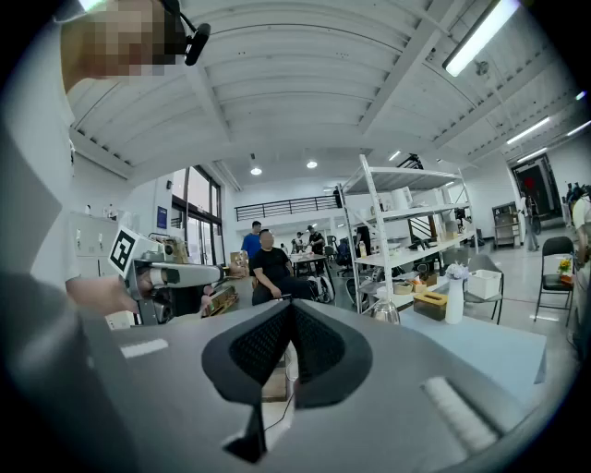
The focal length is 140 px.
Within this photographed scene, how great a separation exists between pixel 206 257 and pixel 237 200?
3.897m

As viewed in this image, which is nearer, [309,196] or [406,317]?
[406,317]

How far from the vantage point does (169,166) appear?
1602mm

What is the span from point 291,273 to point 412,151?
119.38 inches

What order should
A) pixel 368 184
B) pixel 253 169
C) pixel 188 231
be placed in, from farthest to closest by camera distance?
pixel 253 169
pixel 188 231
pixel 368 184

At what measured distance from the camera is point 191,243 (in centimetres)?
387.1

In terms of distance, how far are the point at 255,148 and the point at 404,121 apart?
2.391m

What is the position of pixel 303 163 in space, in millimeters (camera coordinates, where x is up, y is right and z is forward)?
(3427, 530, 6525)

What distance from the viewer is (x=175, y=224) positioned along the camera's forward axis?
3297 millimetres

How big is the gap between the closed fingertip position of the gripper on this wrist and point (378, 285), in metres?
1.796

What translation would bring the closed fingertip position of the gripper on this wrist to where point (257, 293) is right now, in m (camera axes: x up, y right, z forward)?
(-0.657, -0.404, 1.409)

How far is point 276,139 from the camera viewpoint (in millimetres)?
1604

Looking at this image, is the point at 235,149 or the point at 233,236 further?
the point at 233,236

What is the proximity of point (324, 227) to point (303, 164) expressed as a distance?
11.328 feet

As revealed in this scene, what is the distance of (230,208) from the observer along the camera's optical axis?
22.471 feet

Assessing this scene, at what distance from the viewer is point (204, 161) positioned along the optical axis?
5.529ft

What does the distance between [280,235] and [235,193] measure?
11.479ft

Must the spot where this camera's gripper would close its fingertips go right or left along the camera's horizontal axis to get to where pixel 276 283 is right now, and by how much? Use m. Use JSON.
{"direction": "left", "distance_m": 0.203}

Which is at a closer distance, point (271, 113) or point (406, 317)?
point (406, 317)

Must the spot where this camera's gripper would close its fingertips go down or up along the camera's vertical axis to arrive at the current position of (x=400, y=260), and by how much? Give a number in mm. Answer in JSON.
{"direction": "down", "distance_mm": 193}

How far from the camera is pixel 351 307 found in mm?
1808

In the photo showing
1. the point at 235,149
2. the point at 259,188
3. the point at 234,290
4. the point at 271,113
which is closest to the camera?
the point at 271,113

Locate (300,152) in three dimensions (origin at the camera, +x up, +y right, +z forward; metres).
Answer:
(3.518, 0.351, 5.729)

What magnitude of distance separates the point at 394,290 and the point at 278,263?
1476mm

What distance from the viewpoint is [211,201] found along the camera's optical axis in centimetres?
549.9

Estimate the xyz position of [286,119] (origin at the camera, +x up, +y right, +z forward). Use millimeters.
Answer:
(1469, -77, 1540)

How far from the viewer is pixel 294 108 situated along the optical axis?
4.540 feet
